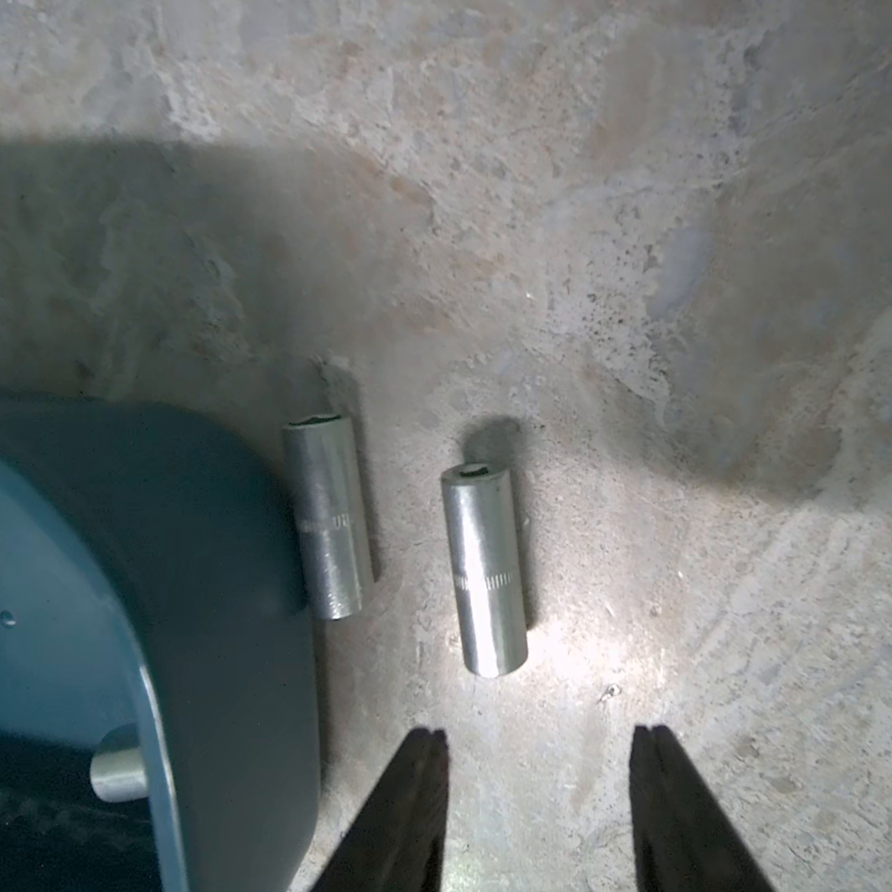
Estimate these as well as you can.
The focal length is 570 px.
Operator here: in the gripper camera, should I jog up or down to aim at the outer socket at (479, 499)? To point straight at the outer socket at (479, 499), the robot's hand shifts in its camera picture up.
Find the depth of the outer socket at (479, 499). The distance between the lens and the outer socket at (479, 499) is 0.127 m.
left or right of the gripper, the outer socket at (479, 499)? To line up with the outer socket at (479, 499), the gripper must shift left.
